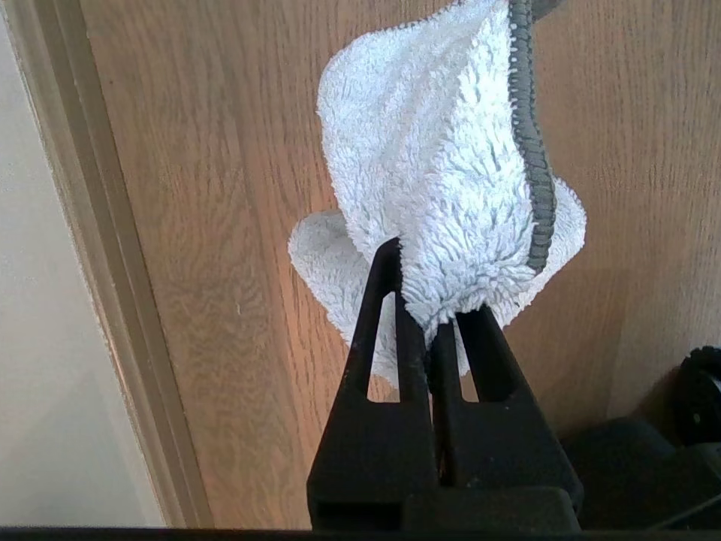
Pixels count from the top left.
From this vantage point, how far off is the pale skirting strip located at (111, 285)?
46.3 cm
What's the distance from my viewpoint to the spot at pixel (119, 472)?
48.9 cm
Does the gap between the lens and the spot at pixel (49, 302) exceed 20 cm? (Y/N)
Y
